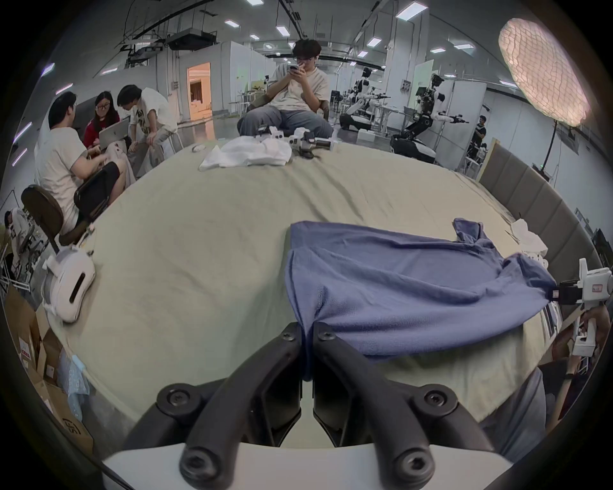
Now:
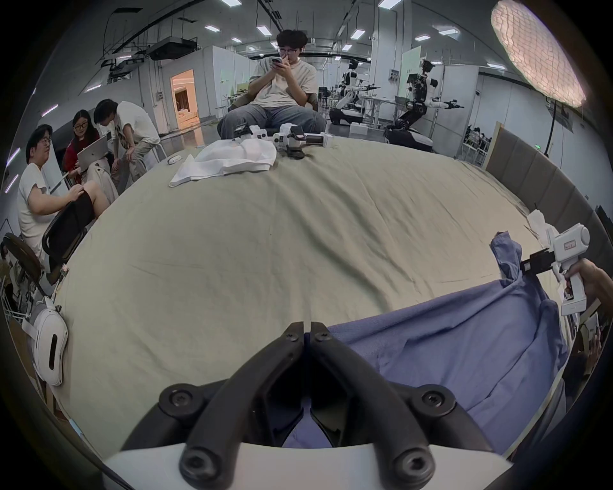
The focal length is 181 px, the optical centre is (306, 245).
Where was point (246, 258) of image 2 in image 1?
[269, 222]
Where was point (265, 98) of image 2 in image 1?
[281, 101]
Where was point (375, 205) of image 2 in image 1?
[365, 198]
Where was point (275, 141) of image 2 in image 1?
[290, 142]
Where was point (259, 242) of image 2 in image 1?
[278, 213]
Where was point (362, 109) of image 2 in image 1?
[372, 116]
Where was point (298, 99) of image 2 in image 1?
[311, 105]
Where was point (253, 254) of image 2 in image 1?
[274, 220]
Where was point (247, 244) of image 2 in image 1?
[270, 214]
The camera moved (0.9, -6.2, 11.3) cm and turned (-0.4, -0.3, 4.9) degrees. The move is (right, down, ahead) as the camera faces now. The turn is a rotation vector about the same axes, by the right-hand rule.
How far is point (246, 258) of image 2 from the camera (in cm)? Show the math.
Match in image 1: (269, 222)
Lens distortion: small
With the camera's turn undone = (269, 222) rotated by (0.4, 0.3, -4.9) degrees = (268, 224)
Shift in y = 224 - 258 = -34 px
Pixels from centre = 224 - 245 = -21 px
Depth = (focal length * move down - pixels from centre * move ahead) / shift = (181 * (-6.2) - (-21) * 11.3) / (-34) = (-1122.2 - (-237.3)) / (-34) = -884.9 / (-34) = 26.0 cm
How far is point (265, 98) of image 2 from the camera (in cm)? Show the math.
Match in image 1: (281, 101)
Lens distortion: too large to triangulate
Depth by eye ~ 95.3 cm
